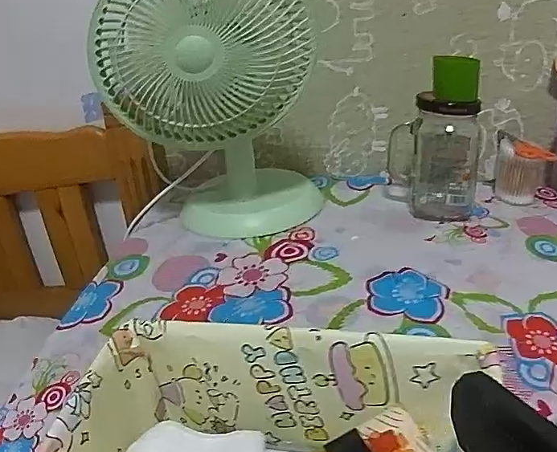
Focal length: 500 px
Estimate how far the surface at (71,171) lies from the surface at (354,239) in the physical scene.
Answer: 46 centimetres
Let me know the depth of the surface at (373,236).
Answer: 53 centimetres
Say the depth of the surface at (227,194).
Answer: 61 centimetres
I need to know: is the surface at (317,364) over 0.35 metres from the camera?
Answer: no
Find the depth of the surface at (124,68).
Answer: 44 centimetres
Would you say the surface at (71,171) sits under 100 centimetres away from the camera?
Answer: yes
